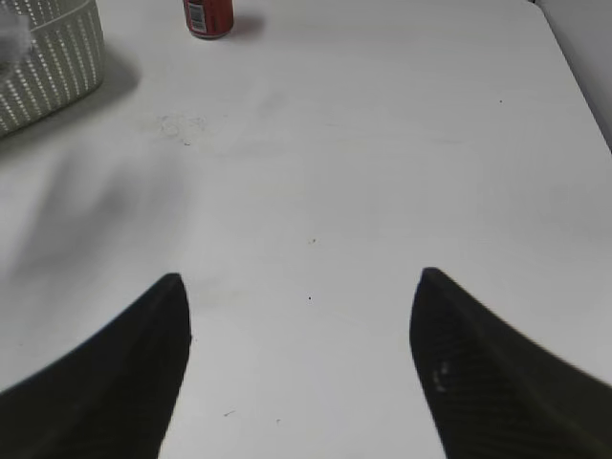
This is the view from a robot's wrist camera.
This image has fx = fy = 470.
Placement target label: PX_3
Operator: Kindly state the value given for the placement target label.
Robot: PX_3
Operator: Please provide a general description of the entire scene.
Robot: The photo looks across a pale, mostly bare surface marked with a few small specks and smudges. A light grey perforated basket is partly visible at the upper left, and the lower part of a red cylindrical object stands near it at the top edge. Two dark, blurred gripper fingers extend into view from the lower left and lower right.
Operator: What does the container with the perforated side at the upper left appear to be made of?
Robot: Plastic, it seems
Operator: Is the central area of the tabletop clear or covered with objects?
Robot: Clear of objects
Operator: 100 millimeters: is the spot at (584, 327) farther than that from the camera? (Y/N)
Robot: Y
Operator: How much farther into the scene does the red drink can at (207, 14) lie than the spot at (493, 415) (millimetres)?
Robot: 461
